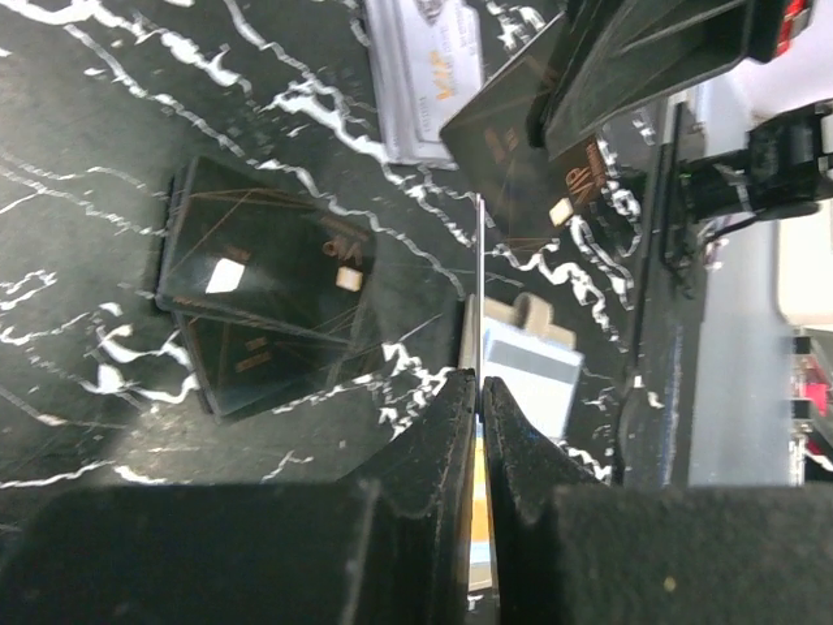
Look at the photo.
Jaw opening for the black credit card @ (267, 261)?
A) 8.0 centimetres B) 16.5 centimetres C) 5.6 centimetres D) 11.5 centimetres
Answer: C
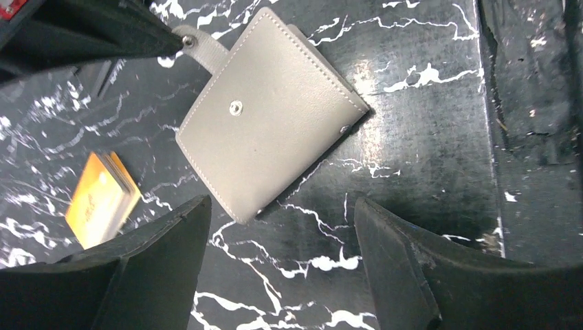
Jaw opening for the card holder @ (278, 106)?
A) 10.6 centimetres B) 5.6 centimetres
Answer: A
